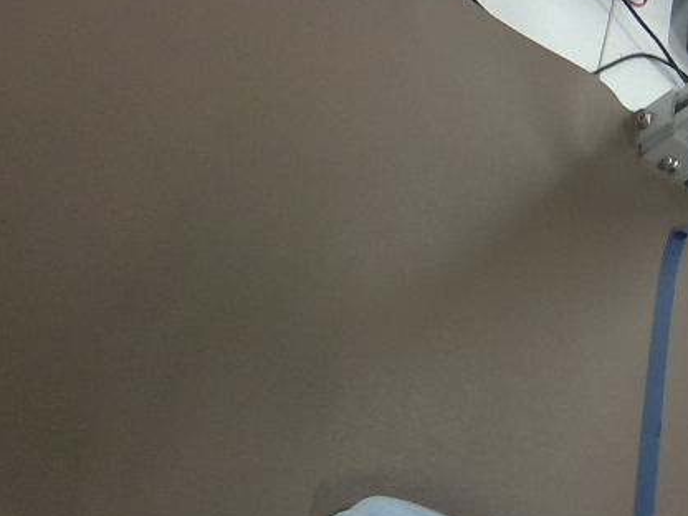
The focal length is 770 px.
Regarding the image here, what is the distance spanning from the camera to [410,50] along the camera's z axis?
1.091ft

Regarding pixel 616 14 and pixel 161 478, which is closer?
pixel 161 478

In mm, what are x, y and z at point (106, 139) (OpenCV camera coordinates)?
(-77, -38, 254)

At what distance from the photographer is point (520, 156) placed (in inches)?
13.26

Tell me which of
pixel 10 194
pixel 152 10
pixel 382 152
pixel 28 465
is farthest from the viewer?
pixel 382 152

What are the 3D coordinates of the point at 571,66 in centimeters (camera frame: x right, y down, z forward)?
(11.4, -9.6, 37.6)

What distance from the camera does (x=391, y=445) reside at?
255 millimetres

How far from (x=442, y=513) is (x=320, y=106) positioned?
0.507 ft

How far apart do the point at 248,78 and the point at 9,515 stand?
16.5 centimetres

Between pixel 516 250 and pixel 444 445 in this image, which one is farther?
pixel 516 250

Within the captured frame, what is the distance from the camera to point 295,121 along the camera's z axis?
0.290 meters

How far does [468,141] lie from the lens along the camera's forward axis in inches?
12.85

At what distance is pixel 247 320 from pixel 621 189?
7.93 inches

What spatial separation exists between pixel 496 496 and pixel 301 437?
0.074 meters

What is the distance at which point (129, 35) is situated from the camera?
10.73 inches

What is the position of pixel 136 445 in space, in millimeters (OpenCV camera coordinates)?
(-58, 52, 221)

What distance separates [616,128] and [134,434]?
0.271m

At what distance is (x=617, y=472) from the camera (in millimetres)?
292

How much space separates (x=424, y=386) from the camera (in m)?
0.269

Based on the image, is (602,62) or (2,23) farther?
(602,62)

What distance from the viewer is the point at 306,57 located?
0.999 ft

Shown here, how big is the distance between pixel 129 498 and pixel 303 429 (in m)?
0.055

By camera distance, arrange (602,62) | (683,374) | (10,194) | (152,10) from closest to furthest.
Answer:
(10,194) < (152,10) < (683,374) < (602,62)
